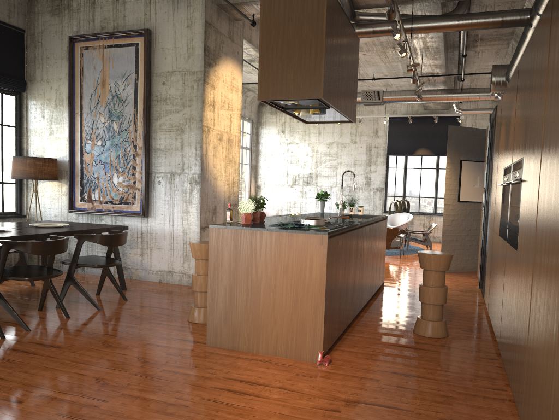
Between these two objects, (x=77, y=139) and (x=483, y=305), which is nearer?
(x=483, y=305)

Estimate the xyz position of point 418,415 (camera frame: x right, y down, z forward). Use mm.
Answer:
(1037, 1414, 3613)

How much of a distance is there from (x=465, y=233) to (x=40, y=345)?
867cm

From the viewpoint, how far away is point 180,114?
7.96 metres

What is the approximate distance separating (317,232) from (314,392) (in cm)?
144

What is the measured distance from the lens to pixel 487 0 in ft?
29.3

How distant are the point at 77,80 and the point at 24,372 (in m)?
5.98

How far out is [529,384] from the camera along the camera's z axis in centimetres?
314

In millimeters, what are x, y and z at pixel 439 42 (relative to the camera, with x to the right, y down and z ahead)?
(3169, -3620, 9604)

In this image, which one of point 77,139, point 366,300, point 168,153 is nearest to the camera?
point 366,300

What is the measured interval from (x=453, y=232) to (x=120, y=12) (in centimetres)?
778

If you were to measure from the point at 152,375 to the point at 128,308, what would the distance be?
95.8 inches

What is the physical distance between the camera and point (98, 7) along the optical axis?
839 cm

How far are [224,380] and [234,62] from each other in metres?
6.35

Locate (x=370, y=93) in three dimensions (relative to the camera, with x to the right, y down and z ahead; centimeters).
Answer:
(256, -371, 1363)

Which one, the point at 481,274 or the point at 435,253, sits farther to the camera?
the point at 481,274

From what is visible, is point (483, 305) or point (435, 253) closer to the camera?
point (435, 253)

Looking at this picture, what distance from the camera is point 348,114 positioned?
221 inches

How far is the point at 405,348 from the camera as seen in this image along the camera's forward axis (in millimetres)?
5189

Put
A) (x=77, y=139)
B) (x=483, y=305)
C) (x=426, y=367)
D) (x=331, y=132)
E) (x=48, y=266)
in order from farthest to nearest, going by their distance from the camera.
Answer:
(x=331, y=132)
(x=77, y=139)
(x=483, y=305)
(x=48, y=266)
(x=426, y=367)

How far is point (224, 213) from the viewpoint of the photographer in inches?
346

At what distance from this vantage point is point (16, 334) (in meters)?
5.17

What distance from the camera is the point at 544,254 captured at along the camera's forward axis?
2.91 meters
